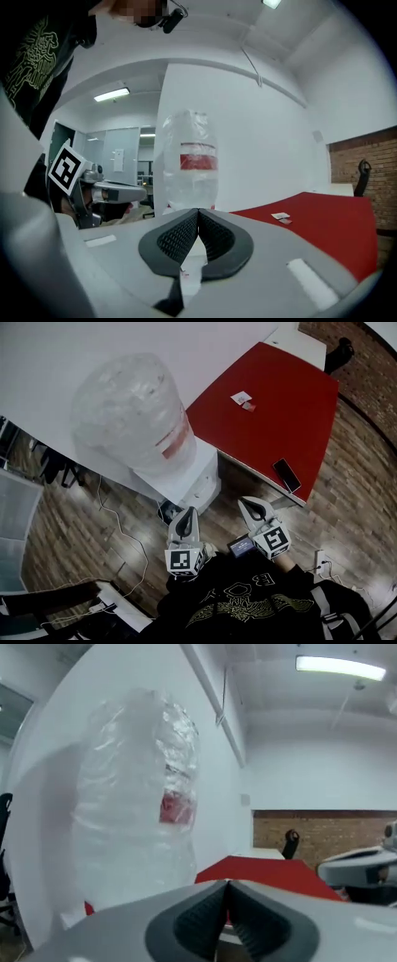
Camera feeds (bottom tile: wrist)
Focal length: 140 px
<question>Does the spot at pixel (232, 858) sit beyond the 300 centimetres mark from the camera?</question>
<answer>no</answer>
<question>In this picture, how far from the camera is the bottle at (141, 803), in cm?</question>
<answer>20.8 centimetres</answer>
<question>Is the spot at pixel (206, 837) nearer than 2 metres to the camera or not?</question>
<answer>yes</answer>
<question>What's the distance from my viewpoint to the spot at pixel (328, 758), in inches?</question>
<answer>65.0 inches</answer>
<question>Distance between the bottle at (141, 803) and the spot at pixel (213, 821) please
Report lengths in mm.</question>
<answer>947 millimetres</answer>
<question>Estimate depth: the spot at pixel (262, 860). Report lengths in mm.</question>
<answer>1183 millimetres</answer>
